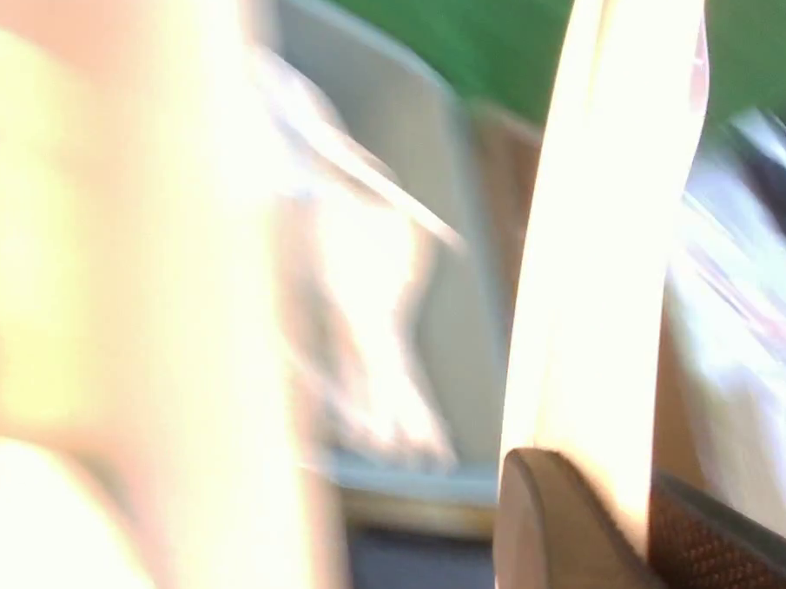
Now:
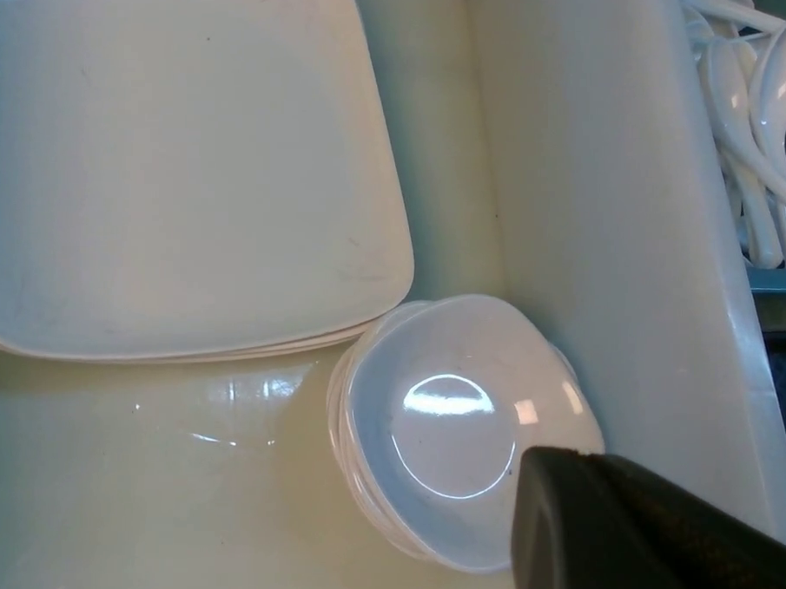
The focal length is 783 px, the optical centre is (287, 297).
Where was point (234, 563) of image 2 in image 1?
out of view
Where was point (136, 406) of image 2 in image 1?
out of view
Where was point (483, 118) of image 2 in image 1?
[87, 225]
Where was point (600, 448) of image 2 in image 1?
out of view
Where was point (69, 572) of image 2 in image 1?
out of view
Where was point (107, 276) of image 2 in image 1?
out of view
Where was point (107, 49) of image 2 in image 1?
out of view
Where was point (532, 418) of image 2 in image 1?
out of view
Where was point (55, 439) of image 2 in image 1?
out of view
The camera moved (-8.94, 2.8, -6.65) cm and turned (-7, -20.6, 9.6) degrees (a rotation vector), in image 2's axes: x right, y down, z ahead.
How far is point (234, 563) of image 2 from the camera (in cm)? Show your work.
Same point in image 1: out of view, so can't triangulate
Depth ≈ 39.0 cm
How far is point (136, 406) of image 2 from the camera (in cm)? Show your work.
Same point in image 1: out of view, so can't triangulate
Depth ≈ 39.8 cm
